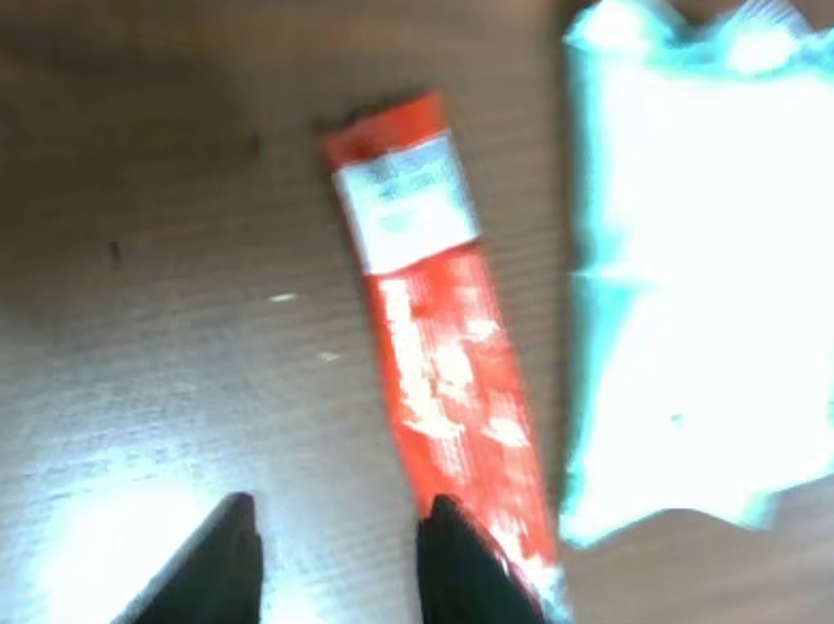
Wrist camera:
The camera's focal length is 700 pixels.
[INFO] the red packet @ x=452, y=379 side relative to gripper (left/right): Right.
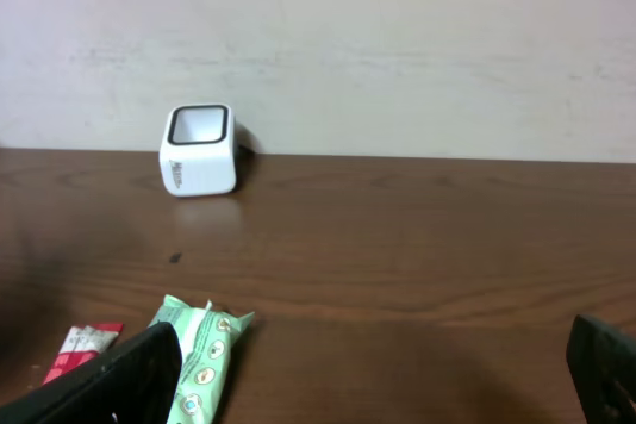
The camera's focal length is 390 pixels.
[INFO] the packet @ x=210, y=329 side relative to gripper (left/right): Left.
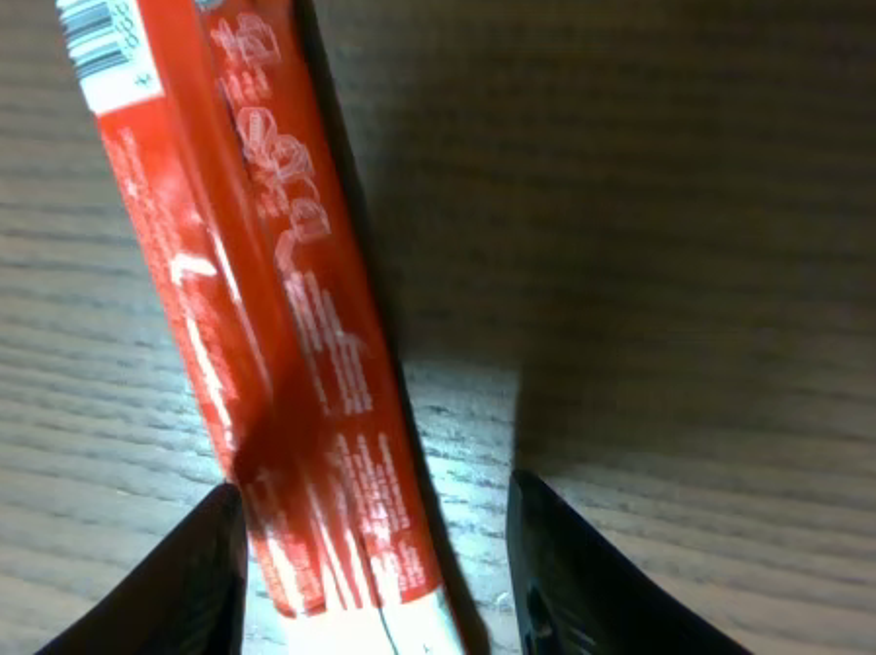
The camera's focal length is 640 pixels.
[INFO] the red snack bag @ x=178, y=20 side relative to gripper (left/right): Left.
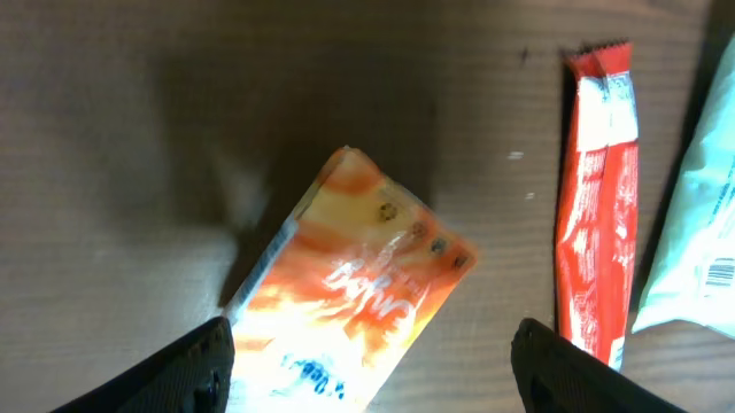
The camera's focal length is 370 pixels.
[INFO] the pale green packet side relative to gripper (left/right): Right.
